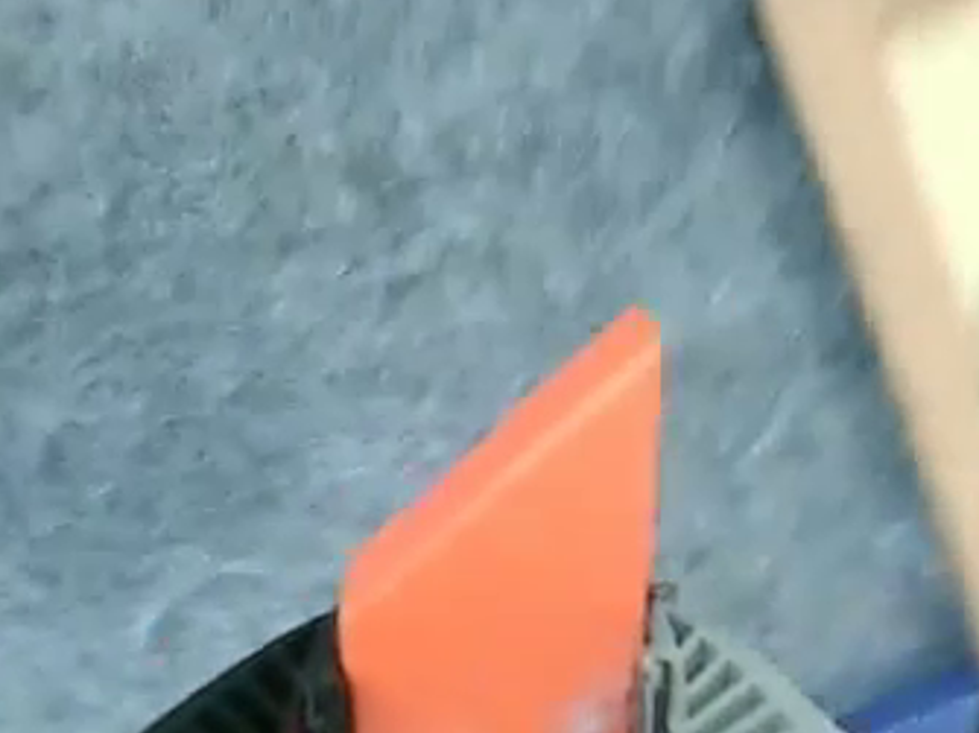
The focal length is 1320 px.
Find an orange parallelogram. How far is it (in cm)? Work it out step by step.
Location: (492, 608)
Endpoints: (339, 642), (639, 652)
Size in the image = √((639 - 339)² + (652 - 642)²) = 300 px
Real size ≈ 2.9 cm
Distance from the camera = focal length · real size / size in the image = 1320 · 2.9 / 300 = 12.8 cm
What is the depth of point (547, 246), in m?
0.16
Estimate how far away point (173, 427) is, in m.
0.17
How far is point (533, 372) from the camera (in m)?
0.17
